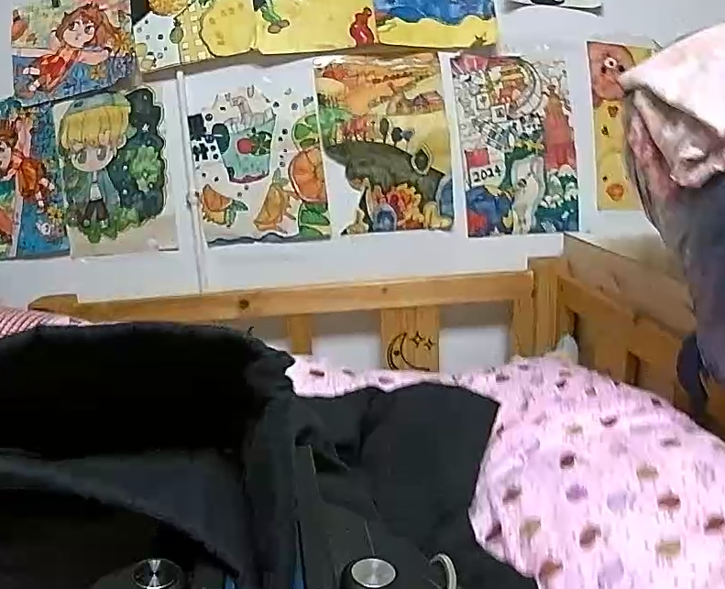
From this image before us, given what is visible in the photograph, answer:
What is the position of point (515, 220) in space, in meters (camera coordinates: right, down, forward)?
(0.328, -0.156, 1.166)

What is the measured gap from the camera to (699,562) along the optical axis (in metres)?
0.293

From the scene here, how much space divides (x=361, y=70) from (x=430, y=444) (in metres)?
0.857

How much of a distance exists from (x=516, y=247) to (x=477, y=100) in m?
0.316

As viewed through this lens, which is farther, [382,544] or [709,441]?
[709,441]

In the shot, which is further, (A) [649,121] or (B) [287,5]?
(B) [287,5]

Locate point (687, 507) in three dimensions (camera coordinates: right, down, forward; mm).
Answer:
(252, 150, 352)

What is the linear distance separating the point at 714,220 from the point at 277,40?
89.6cm

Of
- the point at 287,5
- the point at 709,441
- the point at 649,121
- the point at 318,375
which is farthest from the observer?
the point at 287,5

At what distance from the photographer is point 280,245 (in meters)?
1.159

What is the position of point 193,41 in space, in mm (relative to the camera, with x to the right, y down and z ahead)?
(-325, -526, 1044)

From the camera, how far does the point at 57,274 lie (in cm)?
115.2

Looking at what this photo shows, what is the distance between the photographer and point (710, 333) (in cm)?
47.2

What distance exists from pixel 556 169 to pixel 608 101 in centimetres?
20.6

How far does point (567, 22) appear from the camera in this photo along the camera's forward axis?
42.23 inches

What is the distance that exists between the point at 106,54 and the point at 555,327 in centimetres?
109.5

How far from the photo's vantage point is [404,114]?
3.642 feet

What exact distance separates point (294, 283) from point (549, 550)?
0.884 meters

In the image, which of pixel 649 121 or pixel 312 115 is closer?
pixel 649 121

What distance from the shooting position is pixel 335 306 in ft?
3.698

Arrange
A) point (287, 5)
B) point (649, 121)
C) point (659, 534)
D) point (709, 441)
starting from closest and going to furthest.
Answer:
point (659, 534) → point (709, 441) → point (649, 121) → point (287, 5)

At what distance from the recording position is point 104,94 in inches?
41.97

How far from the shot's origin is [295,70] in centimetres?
108.0
